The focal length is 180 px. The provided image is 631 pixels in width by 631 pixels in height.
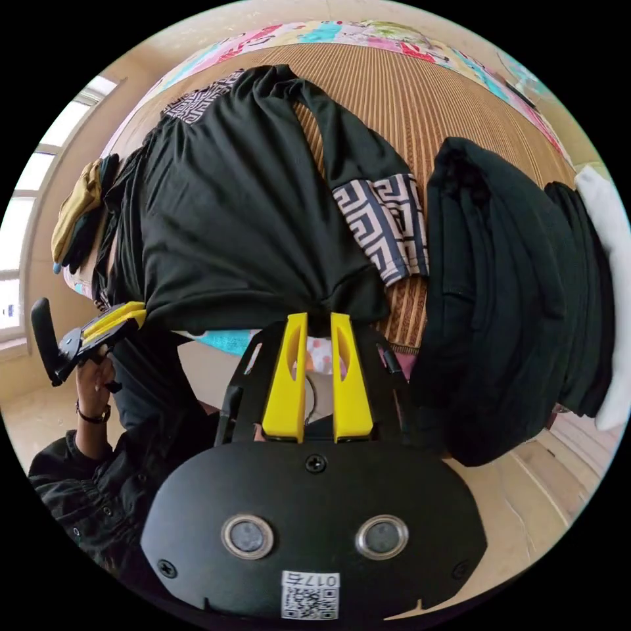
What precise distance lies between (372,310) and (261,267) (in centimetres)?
11.8

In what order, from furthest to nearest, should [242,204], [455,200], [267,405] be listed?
1. [242,204]
2. [455,200]
3. [267,405]

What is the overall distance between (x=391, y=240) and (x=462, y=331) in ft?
0.351

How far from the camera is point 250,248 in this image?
7.18 inches

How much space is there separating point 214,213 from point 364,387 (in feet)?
0.801

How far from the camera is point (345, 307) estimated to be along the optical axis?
0.165 metres

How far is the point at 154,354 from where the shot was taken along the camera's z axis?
0.320m

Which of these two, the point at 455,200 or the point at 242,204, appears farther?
the point at 242,204

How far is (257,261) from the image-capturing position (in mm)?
182

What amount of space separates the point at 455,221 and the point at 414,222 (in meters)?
0.041

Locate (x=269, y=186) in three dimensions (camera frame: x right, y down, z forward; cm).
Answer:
(-5.0, -15.3, 17.1)

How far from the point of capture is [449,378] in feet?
0.488

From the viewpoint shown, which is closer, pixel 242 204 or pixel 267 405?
pixel 267 405

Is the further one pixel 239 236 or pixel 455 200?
pixel 239 236

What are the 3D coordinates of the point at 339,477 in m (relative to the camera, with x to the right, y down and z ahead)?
(0.007, 0.043, 0.040)

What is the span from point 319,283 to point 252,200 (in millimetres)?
127

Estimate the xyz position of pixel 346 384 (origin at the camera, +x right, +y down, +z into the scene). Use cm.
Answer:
(1.4, 2.7, 7.4)

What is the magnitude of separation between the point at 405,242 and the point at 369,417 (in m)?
0.154

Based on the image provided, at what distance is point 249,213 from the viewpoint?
0.588 feet

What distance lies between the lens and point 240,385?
7.3 cm

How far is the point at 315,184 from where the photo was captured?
0.522 ft

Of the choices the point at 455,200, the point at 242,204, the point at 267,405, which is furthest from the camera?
the point at 242,204

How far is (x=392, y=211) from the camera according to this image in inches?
5.59
